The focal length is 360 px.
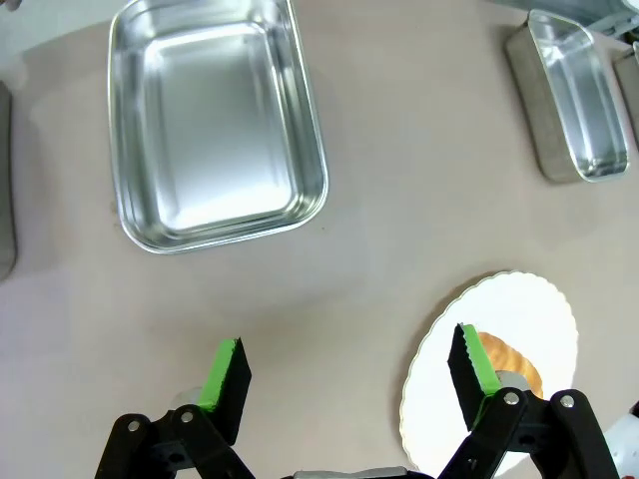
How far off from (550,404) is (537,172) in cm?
31.5

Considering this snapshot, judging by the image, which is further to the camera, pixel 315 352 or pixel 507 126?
pixel 507 126

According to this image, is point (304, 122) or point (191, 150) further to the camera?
point (191, 150)

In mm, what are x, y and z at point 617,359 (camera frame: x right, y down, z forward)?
(416, 160, 364)

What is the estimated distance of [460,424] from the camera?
292 mm

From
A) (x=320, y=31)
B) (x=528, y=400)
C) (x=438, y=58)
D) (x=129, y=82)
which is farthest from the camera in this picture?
(x=438, y=58)

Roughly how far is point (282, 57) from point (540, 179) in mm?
279

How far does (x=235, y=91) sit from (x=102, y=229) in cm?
14.5

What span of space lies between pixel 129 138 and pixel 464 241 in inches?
11.05

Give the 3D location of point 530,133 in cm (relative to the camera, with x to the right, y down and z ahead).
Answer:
(22.0, -11.7, 32.2)

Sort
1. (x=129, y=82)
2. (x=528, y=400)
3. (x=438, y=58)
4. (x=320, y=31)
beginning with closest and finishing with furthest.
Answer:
(x=528, y=400), (x=129, y=82), (x=320, y=31), (x=438, y=58)

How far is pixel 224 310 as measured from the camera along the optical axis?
25.7cm

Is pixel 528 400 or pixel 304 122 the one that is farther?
pixel 304 122

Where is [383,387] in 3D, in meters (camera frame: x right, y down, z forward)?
(0.054, 0.119, 0.284)

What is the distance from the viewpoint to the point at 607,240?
353 mm

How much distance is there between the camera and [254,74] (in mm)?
259

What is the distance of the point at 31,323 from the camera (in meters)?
0.221

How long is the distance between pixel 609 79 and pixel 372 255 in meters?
0.467

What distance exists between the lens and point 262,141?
0.261 meters

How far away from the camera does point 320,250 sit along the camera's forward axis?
0.273 metres

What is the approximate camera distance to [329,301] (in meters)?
0.275

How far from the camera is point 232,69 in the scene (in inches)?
10.05

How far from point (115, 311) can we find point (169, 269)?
0.179 ft
